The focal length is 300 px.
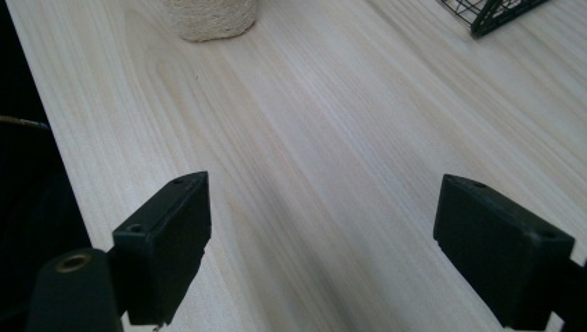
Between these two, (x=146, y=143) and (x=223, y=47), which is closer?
(x=146, y=143)

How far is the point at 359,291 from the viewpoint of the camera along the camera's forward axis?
13.5 cm

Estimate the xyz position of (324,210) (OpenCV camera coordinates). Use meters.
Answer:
(0.016, 0.022, 0.148)

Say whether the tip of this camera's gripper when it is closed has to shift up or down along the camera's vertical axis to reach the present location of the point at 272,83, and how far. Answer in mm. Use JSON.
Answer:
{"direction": "up", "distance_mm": 54}

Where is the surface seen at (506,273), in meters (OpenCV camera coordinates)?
(0.049, 0.025, 0.068)

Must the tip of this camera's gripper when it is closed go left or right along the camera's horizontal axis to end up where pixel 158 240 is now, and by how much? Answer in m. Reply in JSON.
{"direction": "left", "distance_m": 0.038}

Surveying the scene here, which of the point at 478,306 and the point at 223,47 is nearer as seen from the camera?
the point at 478,306

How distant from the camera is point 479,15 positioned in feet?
0.561

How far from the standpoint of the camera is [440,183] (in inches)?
5.94

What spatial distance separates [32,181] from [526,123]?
0.371 m

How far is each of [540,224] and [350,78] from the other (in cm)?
12.8

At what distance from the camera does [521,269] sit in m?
0.064

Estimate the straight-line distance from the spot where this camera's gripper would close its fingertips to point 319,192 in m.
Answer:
0.040

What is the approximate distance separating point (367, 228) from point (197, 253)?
0.087 m

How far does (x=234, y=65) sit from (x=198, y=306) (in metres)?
0.132

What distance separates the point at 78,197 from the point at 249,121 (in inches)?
3.84

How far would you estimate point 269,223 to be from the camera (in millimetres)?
147

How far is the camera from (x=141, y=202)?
153mm

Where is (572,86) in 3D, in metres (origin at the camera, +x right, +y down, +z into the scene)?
(0.155, -0.044, 0.166)

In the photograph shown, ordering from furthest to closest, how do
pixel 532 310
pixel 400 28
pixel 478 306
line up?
pixel 400 28 > pixel 478 306 > pixel 532 310

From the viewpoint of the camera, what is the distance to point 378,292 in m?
0.134

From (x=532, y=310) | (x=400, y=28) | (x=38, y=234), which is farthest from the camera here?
(x=38, y=234)

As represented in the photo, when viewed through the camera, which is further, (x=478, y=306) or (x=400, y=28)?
(x=400, y=28)

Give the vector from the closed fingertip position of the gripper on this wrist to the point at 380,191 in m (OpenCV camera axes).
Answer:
(0.034, 0.006, 0.038)

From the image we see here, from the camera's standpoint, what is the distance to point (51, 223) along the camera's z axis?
0.819 ft

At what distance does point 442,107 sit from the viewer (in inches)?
6.49
